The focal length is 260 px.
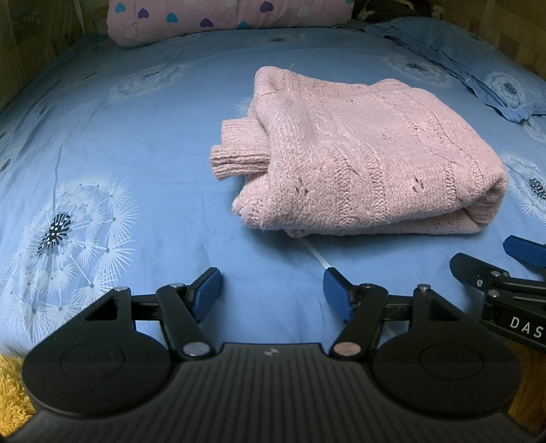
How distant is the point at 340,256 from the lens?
170mm

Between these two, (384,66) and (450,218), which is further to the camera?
(384,66)

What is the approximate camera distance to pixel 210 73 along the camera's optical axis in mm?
426

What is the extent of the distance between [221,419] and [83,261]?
20.1 centimetres

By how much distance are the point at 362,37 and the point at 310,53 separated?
330mm

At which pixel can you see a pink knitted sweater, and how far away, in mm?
[369, 170], 138 mm

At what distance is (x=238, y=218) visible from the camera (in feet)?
0.644

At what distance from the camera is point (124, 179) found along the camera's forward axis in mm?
241

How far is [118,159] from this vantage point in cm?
26.8

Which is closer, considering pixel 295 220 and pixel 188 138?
pixel 295 220

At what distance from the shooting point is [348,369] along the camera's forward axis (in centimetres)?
5.1

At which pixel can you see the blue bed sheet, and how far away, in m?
(136,143), 0.287 m

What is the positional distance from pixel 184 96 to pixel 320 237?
32.6 cm

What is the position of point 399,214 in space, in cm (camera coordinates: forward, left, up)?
(13.7, -7.5, 0.0)

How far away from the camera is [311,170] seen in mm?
136

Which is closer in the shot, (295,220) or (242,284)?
(295,220)

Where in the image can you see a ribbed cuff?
(238, 159)

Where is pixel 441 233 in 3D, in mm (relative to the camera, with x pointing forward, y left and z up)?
(170, -134, -15)

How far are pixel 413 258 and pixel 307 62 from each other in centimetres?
44.9

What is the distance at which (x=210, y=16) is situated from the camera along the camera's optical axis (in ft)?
2.092
